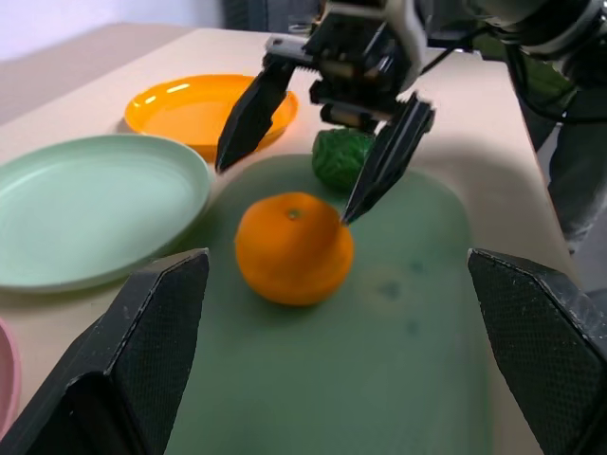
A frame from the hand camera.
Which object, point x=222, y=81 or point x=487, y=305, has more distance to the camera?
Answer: point x=222, y=81
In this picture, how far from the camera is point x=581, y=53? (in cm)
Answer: approximately 27.8 cm
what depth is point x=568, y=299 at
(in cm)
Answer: approximately 6.8 cm
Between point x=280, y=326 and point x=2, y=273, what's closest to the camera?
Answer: point x=280, y=326
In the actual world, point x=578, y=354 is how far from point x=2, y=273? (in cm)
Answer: approximately 33.1 cm
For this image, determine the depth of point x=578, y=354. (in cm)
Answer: approximately 6.1 cm
